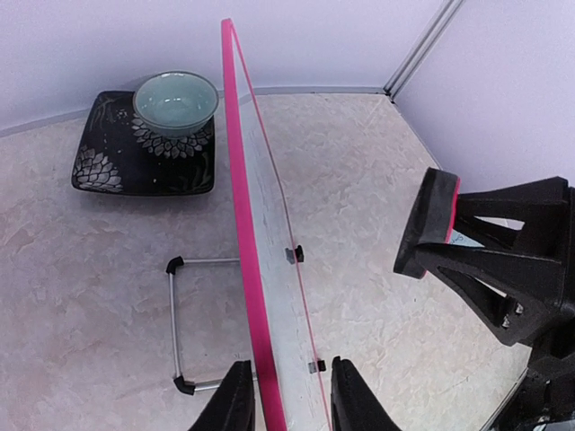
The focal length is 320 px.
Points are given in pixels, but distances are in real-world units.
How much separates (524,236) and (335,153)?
1.401 feet

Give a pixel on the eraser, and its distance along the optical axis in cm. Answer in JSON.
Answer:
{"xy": [430, 220], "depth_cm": 13.7}

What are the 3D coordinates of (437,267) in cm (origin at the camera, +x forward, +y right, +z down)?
(15.1, 7.7, 2.6)

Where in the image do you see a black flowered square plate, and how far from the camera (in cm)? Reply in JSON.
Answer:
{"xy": [109, 171], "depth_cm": 37.5}

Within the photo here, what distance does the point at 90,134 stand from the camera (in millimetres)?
380

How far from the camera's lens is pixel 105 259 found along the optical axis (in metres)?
0.331

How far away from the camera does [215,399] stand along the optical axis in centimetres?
7.0

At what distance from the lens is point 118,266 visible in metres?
0.333

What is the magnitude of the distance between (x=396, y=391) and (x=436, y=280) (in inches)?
7.96

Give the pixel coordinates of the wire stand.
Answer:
(172, 324)

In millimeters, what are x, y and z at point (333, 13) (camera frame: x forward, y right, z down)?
(496, 83, -369)

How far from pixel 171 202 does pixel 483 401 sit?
577 millimetres

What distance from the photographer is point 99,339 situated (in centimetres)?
28.5

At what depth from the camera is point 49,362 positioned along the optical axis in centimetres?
24.9

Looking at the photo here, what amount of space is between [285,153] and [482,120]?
0.456 meters

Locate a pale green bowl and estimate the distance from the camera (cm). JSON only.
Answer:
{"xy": [177, 100], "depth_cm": 43.0}

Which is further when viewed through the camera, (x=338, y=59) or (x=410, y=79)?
(x=410, y=79)

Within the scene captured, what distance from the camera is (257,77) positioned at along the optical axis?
56.7 cm

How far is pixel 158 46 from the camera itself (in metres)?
0.415

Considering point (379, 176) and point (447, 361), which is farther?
point (379, 176)

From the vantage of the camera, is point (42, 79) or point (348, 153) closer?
point (42, 79)
